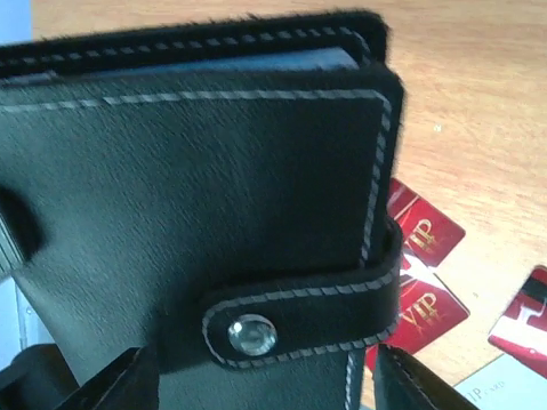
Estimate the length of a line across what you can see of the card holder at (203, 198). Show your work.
Physical span ≈ 7.6 cm
Opposite edges: (18, 268), (400, 233)
Apparent span = √((400 − 18)² + (268 − 233)²) = 384 px
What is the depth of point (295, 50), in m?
0.074
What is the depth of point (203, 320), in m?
0.087
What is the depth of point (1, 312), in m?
0.651
